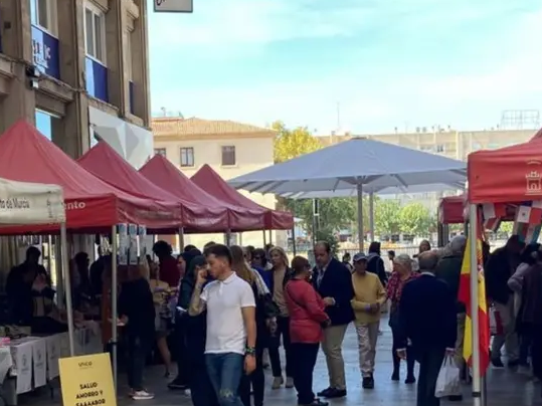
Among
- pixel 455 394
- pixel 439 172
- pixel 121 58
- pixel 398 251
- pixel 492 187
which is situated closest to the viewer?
pixel 492 187

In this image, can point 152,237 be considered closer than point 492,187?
No

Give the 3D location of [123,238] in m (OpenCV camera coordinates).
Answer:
(-3.57, 0.86, 19.07)

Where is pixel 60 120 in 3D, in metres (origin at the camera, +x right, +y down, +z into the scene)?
(-4.60, -1.82, 17.26)

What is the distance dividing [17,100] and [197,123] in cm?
3887

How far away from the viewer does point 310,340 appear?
27.1 ft

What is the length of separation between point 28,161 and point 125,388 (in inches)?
123

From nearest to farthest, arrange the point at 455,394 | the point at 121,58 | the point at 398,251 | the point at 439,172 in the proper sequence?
the point at 455,394 → the point at 439,172 → the point at 121,58 → the point at 398,251

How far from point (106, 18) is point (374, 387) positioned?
13896 mm

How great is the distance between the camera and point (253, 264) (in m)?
11.9

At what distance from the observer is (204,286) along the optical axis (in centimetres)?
677

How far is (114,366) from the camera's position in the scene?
847 centimetres

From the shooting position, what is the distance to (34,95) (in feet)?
49.6

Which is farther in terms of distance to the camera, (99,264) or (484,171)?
(99,264)

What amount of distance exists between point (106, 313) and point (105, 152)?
2.67 m

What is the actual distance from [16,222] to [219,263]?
1686 mm

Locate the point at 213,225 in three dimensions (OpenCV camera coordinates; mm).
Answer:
(-922, 365, 12660)

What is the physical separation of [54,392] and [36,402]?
0.62 meters

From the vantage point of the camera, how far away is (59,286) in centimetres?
1413

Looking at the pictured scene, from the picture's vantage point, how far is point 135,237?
2021 centimetres

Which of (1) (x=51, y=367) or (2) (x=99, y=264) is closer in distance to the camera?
(1) (x=51, y=367)

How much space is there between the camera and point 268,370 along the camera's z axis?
11.3 m

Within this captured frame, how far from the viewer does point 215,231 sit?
1405cm
